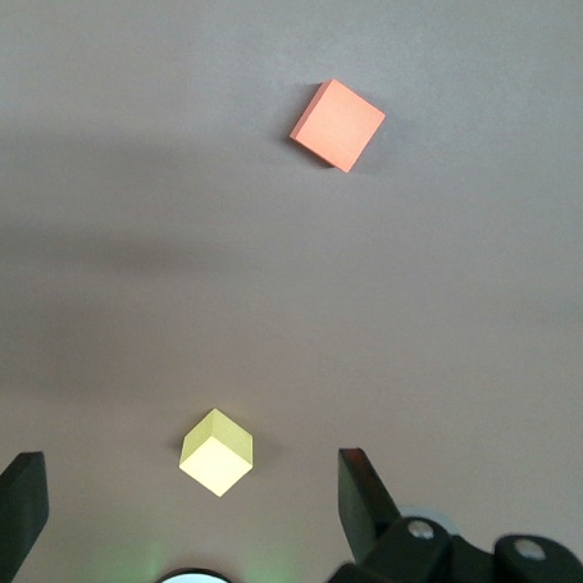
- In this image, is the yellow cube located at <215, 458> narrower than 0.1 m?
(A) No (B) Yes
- B
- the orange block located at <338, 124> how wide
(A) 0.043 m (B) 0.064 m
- B
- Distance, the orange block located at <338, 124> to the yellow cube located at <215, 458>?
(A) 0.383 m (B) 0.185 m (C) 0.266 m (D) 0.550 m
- A
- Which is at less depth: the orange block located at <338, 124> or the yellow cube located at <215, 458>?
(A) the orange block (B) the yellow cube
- A
